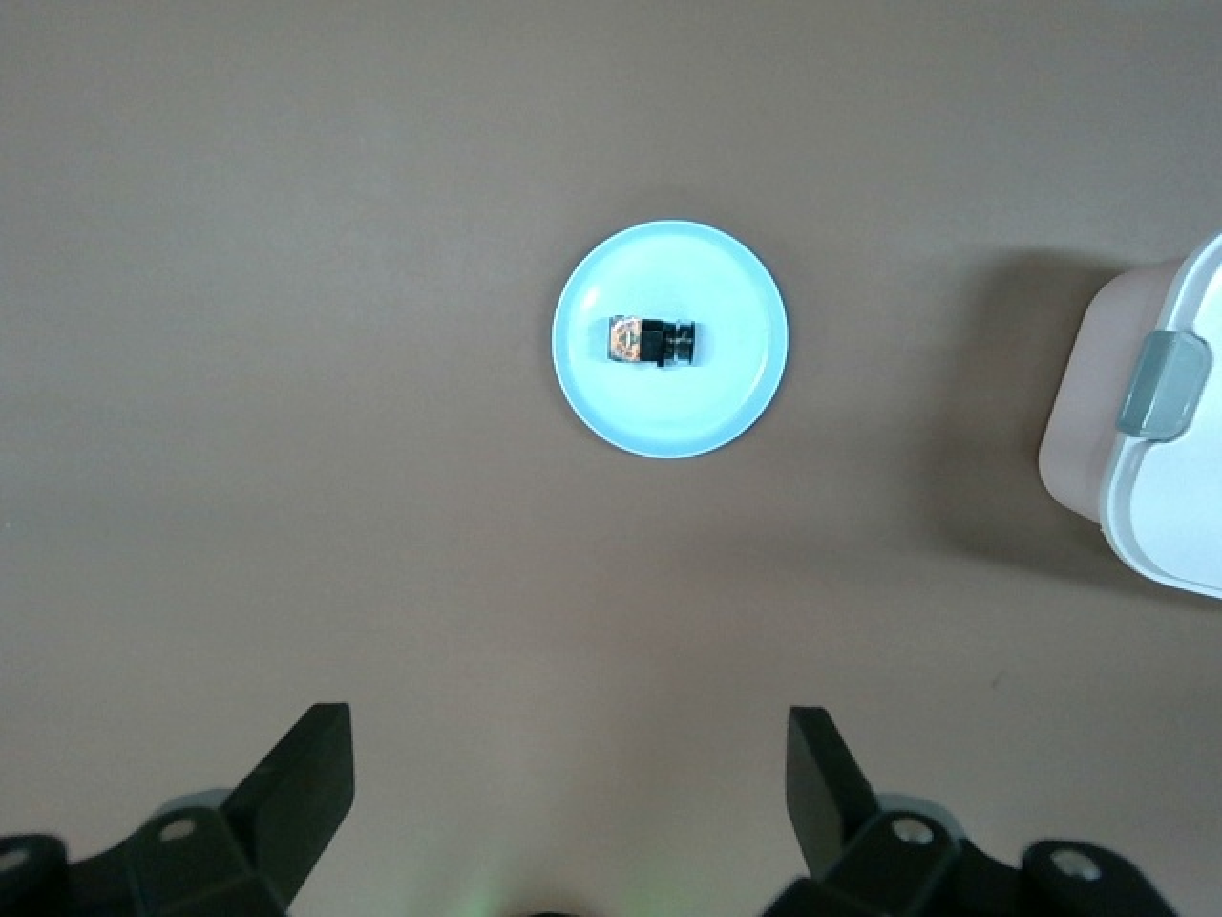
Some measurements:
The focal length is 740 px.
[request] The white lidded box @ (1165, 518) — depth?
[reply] 18.0 inches
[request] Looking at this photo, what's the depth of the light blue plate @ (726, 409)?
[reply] 23.7 inches
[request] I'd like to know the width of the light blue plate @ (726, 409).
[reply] 7.4 inches
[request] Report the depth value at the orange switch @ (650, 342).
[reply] 22.5 inches
